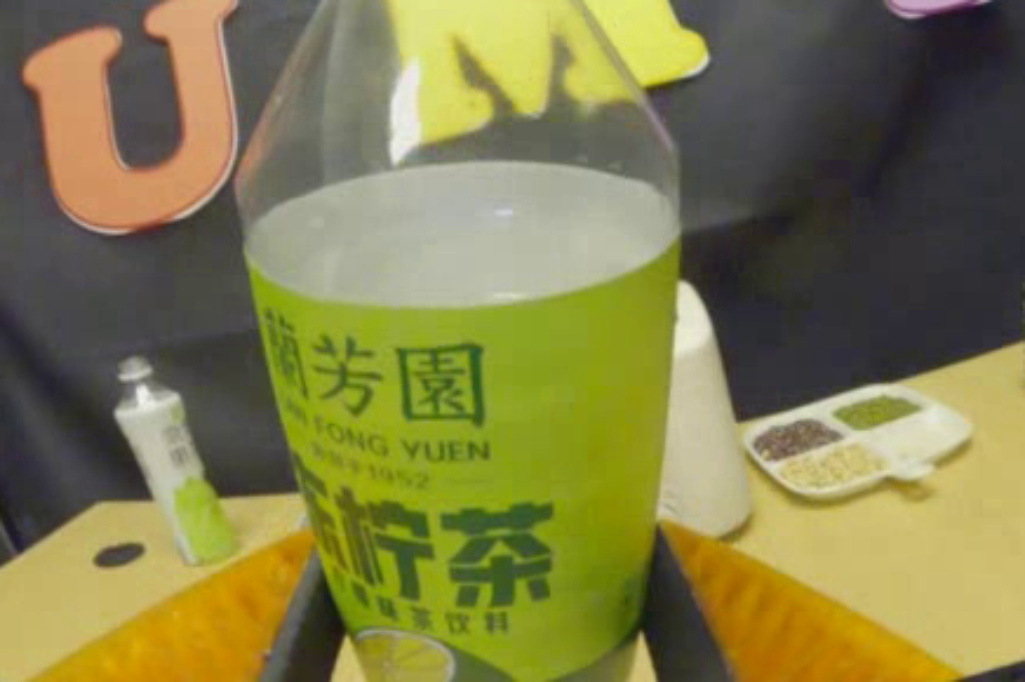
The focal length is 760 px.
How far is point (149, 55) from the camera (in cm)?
76.5
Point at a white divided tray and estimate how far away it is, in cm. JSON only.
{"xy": [856, 443], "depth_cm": 50.2}
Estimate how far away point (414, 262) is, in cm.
8.8
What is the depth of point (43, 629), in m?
0.441
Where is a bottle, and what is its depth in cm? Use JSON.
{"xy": [459, 201], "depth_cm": 9.0}
